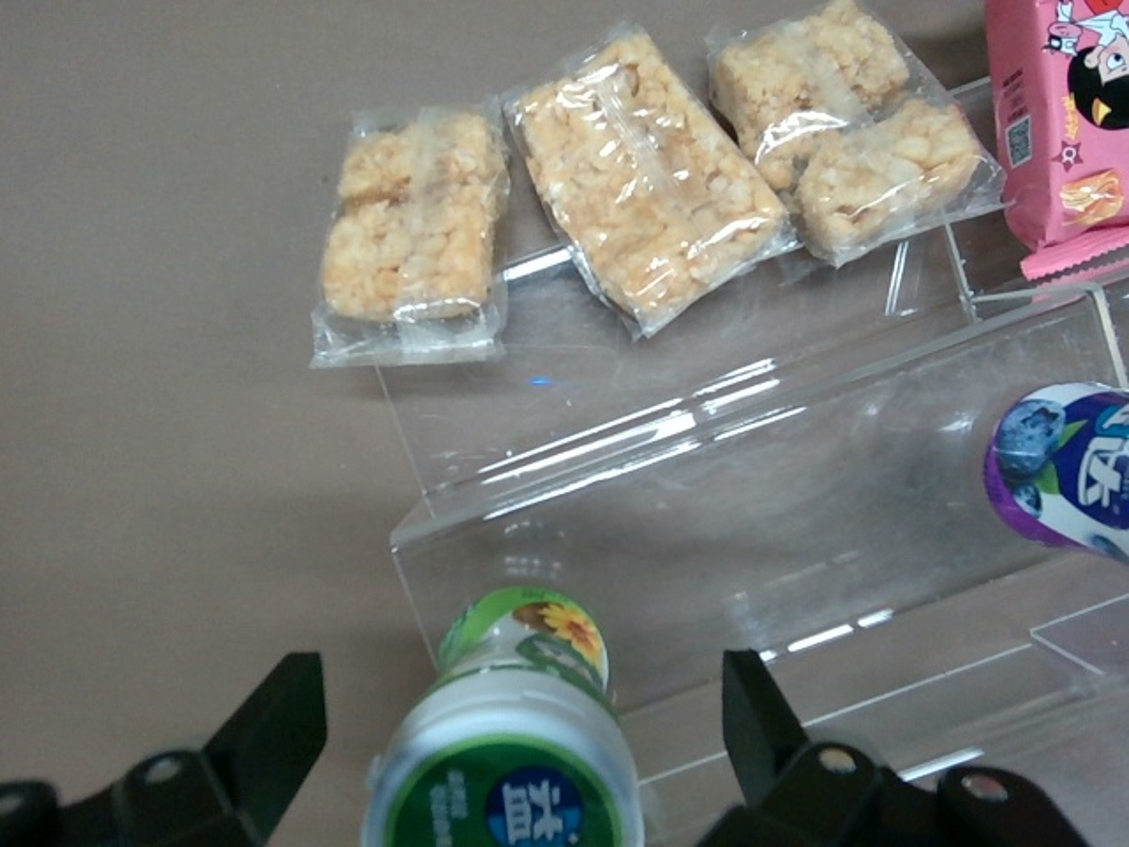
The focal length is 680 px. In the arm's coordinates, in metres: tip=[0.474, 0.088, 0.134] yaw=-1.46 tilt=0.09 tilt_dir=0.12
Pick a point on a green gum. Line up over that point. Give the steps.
Green gum: pixel (503, 752)
Where the gripper would land: (529, 658)
Gap right in the image ≈ -0.003 m
Gap up in the image ≈ -0.007 m
Image right, in the arm's axes = (cos(yaw), sin(yaw)) = (cos(-1.46), sin(-1.46)) = (0.111, -0.994)
Image up, in the arm's axes = (-sin(yaw), cos(yaw)) = (0.994, 0.111)
Move = gap right * image right + gap up * image up = -0.003 * (0.111, -0.994) + (-0.007) * (0.994, 0.111) = (-0.007, 0.002) m
New position = tip + move = (0.474, 0.088) + (-0.007, 0.002) = (0.467, 0.090) m
Distance to move = sqrt((-0.007)^2 + 0.002^2) = 0.007 m
Lined up before the move (within 0.02 m)? 0.007 < 0.02, so yes
